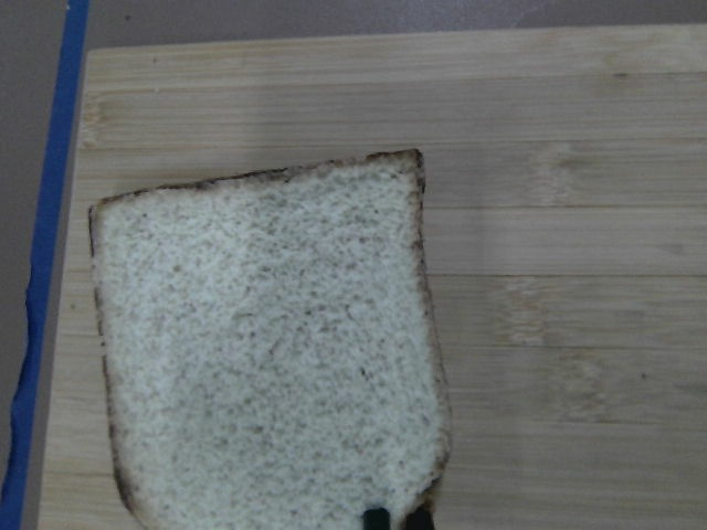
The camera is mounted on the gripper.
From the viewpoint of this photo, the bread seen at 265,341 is 5.9 inches away.
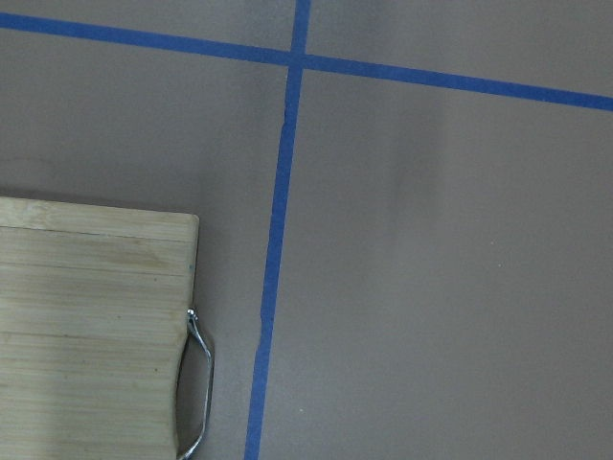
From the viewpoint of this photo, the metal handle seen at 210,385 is 12.2 inches away.
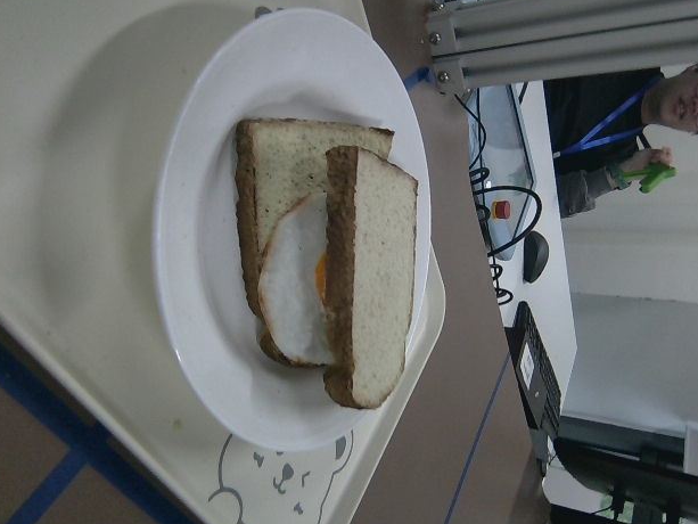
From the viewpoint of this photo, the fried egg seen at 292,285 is 10.6 inches away.
